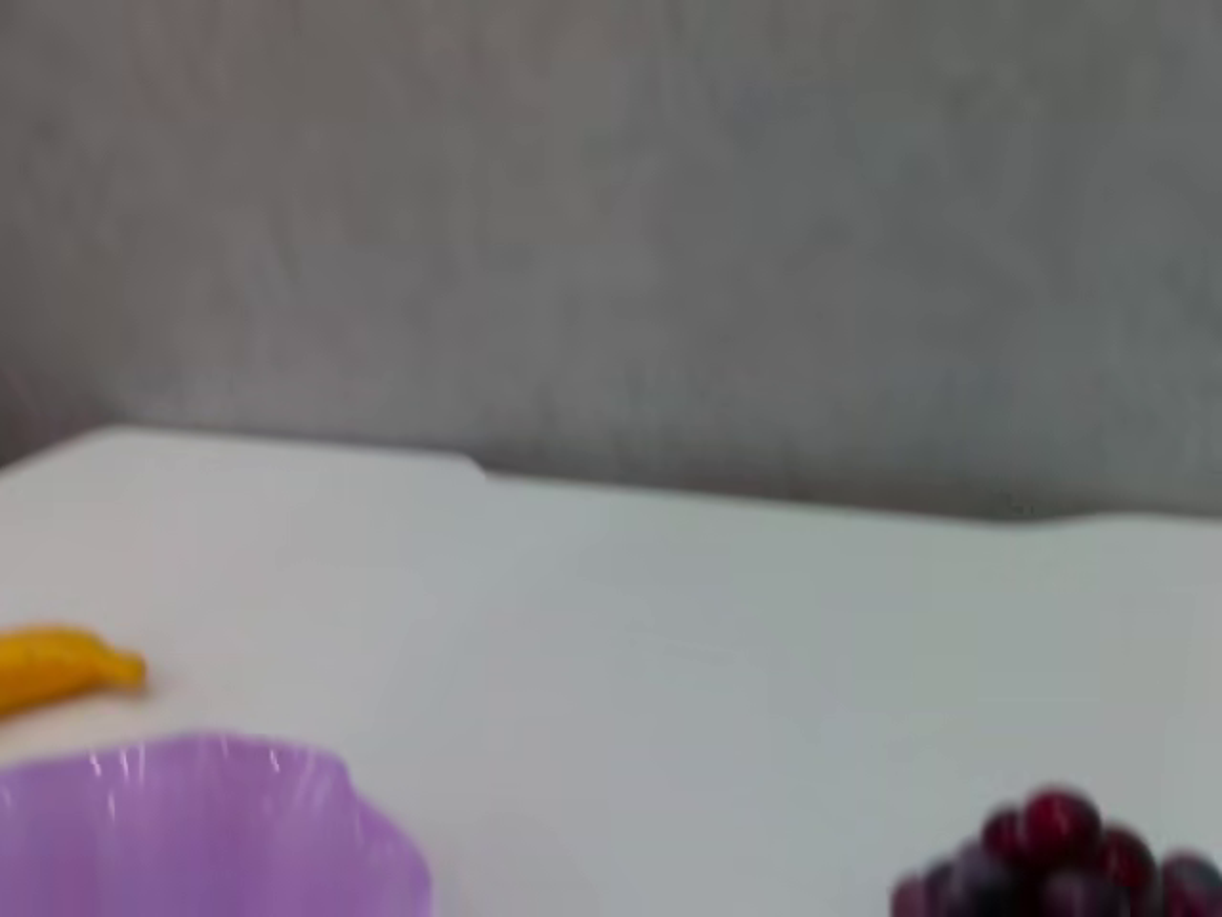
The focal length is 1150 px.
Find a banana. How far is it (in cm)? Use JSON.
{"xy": [62, 669], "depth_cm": 51.8}
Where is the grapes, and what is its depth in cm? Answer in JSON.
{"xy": [1060, 856], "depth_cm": 25.3}
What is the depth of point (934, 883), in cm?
28.1
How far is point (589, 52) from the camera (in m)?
0.56
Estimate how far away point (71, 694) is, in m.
0.53
